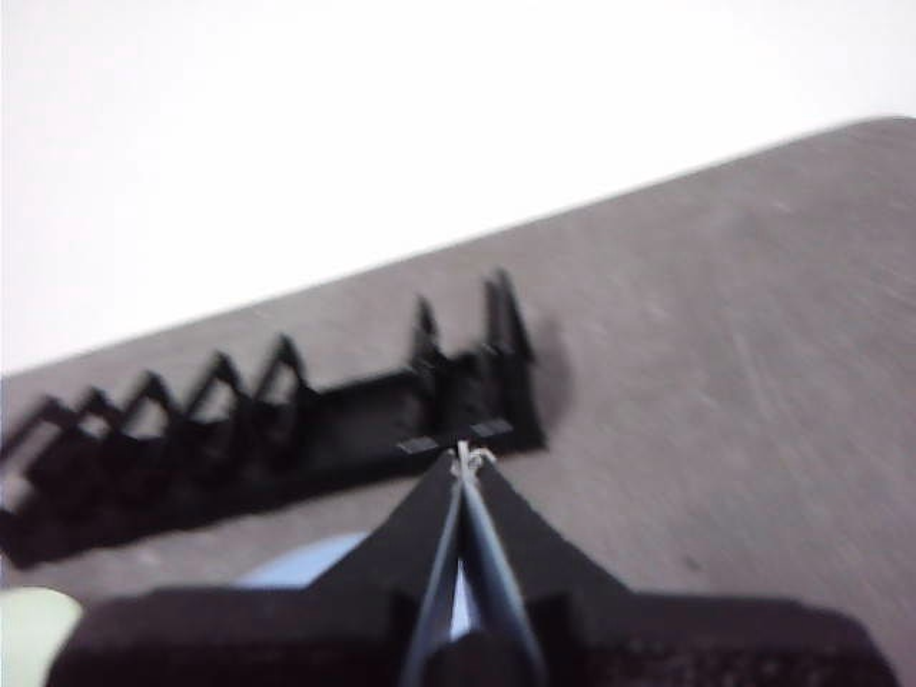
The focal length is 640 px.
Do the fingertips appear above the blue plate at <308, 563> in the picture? yes
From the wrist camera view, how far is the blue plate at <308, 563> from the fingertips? 11.2 inches
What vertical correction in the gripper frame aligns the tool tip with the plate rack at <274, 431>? down: 6.2 inches
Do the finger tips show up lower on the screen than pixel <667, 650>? no
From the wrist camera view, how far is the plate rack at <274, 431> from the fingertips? 14.3 inches
